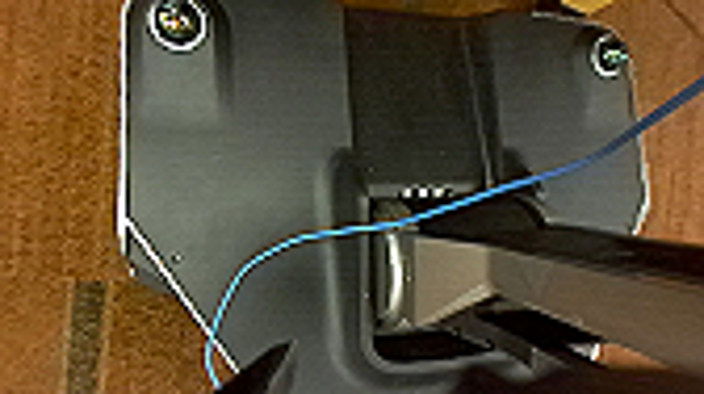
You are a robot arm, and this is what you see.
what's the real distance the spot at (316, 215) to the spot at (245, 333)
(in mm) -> 135 millimetres
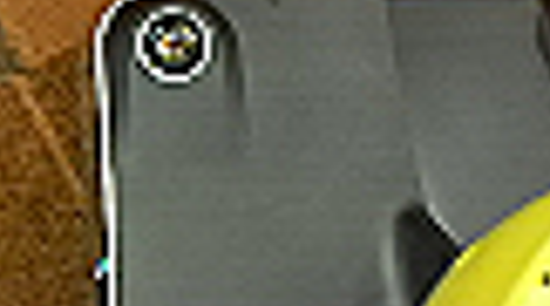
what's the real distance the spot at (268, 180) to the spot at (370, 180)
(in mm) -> 76 millimetres
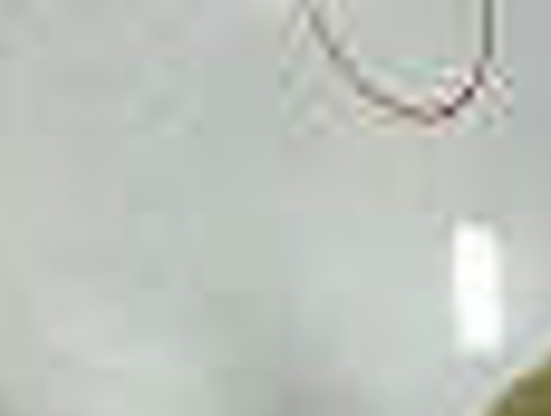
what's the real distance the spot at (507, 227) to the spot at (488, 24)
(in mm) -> 89 millimetres
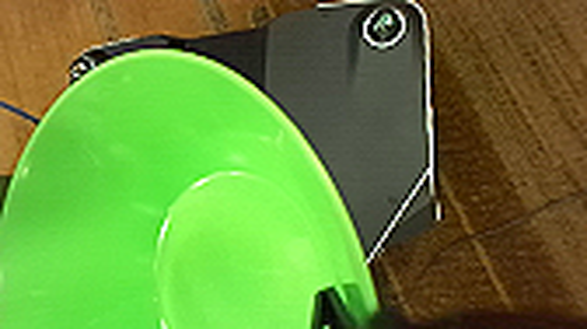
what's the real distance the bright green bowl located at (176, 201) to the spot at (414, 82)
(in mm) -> 343 millimetres
